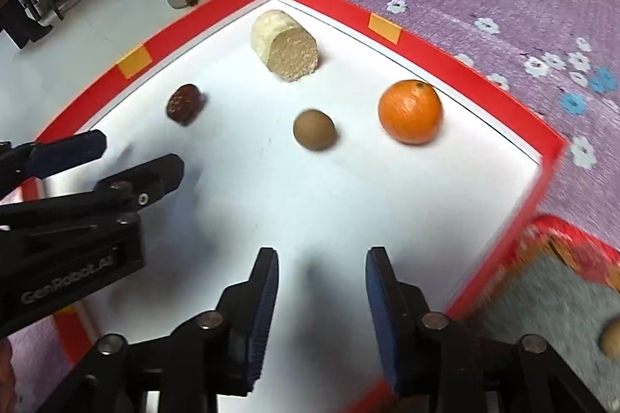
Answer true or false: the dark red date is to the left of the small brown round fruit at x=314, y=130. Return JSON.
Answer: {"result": "true"}
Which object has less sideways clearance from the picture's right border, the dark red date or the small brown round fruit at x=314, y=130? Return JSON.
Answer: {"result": "the small brown round fruit"}
